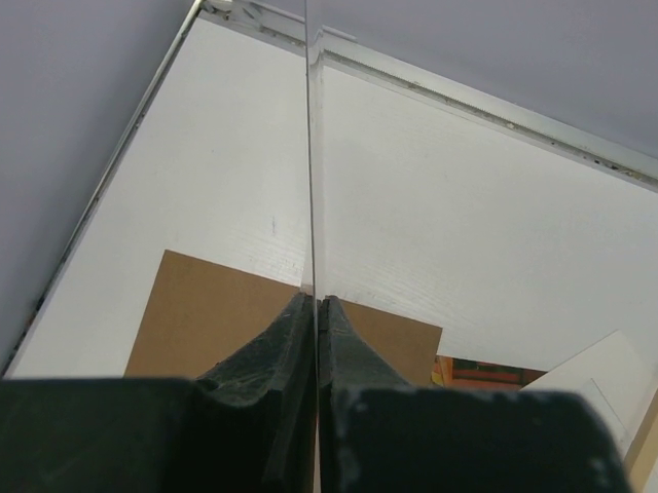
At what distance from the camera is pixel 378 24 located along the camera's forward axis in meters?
0.467

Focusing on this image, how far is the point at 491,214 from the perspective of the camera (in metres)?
0.460

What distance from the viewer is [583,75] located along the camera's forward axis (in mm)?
399

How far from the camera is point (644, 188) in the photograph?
45.0 cm

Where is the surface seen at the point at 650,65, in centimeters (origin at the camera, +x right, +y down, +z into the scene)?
(25.9, -14.6, 35.4)

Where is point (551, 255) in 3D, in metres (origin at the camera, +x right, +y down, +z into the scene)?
(0.226, 0.009, 0.447)

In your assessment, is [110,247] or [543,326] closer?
[543,326]

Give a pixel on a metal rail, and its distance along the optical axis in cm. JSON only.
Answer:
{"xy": [538, 123], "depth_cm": 47.7}

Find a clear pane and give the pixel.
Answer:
(311,154)

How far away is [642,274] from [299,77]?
1.362 feet

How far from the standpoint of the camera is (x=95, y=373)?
18.47 inches

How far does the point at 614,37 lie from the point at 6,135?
52.6cm

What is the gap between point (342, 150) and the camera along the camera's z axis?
1.598ft

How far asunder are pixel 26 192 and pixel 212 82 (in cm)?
22.8

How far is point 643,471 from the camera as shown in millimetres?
400

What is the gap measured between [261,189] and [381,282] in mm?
165

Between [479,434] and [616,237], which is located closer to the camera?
[479,434]

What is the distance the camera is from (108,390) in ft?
0.108

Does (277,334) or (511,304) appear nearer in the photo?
(277,334)
